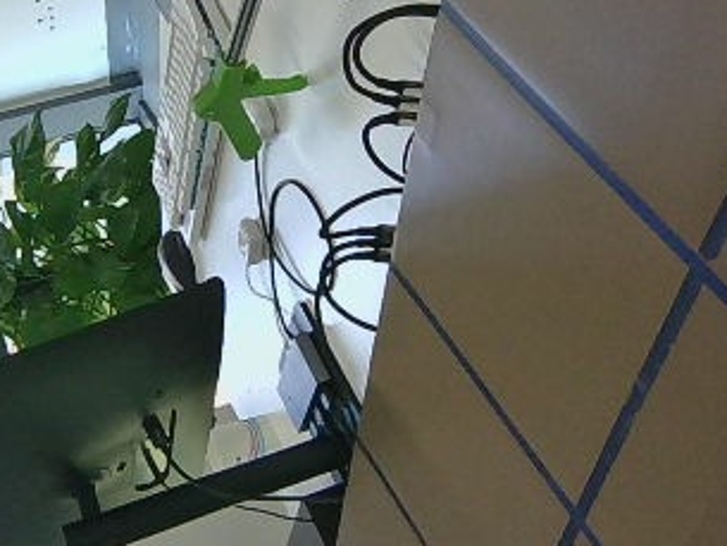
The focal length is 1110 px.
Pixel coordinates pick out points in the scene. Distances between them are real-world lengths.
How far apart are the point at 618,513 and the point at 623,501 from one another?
0.013m

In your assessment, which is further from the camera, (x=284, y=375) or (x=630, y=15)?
(x=284, y=375)

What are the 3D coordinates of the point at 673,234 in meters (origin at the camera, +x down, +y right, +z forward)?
(-0.019, 0.153, 0.566)

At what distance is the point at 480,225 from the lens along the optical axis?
2.379 feet

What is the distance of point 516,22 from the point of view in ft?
2.043

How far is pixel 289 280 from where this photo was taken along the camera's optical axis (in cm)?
126.8

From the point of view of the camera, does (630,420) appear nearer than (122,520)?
Yes

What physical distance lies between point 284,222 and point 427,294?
43.9cm

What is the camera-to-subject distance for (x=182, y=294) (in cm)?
102.8

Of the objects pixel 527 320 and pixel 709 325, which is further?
pixel 527 320

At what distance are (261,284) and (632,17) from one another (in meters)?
0.874

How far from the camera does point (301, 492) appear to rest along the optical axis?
51.28 inches

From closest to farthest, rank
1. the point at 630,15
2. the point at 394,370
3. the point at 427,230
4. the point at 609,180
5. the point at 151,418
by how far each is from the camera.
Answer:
the point at 630,15, the point at 609,180, the point at 427,230, the point at 394,370, the point at 151,418

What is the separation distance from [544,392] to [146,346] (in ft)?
1.520

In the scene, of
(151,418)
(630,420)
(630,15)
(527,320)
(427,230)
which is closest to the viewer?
(630,15)

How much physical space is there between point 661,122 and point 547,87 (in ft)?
0.288

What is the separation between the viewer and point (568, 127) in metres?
0.612

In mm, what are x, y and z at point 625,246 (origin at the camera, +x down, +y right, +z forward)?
(-14, 138, 601)

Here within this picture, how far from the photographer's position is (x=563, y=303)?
0.670 meters

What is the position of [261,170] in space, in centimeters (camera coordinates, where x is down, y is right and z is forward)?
(-11.7, -11.7, 125.6)

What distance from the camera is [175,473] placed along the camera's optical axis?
1.259 m

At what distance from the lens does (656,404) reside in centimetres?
62.2

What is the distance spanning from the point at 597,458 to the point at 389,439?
301 mm
